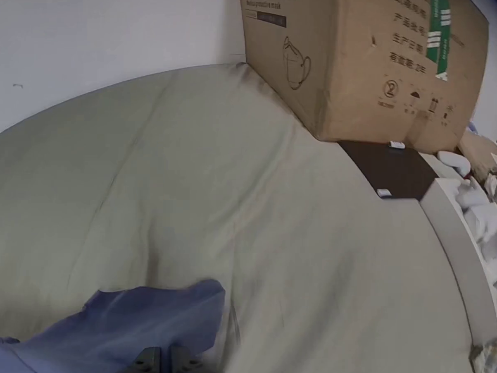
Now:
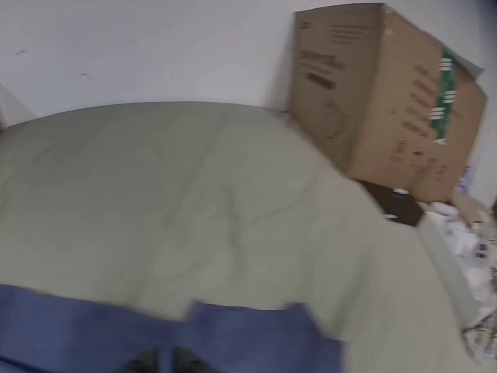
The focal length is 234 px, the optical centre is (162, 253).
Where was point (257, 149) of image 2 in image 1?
[196, 126]
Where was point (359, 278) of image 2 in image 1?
[324, 319]
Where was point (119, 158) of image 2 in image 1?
[39, 184]
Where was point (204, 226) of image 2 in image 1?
[106, 272]
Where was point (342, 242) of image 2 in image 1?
[304, 259]
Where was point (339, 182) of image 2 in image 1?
[311, 150]
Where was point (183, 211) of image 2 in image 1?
[86, 253]
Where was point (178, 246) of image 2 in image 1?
[76, 306]
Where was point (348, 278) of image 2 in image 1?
[304, 323]
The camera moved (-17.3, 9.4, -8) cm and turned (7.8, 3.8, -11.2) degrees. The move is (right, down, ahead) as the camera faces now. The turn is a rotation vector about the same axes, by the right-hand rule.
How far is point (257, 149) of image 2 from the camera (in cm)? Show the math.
Same point in image 1: (196, 126)
Lens distortion: too large to triangulate
Depth ≈ 57.2 cm
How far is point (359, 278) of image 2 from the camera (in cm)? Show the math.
Same point in image 1: (324, 319)
Lens distortion: too large to triangulate
Depth ≈ 29.2 cm
